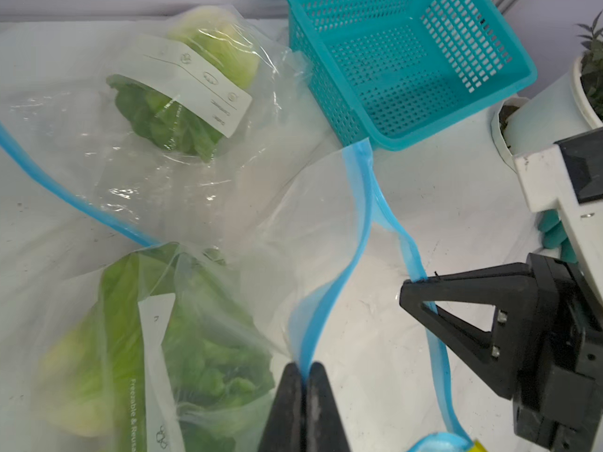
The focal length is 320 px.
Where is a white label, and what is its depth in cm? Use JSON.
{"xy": [157, 61], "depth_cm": 31.2}
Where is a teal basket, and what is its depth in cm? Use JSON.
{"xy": [407, 40], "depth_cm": 57.4}
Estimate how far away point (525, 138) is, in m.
0.53
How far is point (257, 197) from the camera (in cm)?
39.6
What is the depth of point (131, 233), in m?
0.34
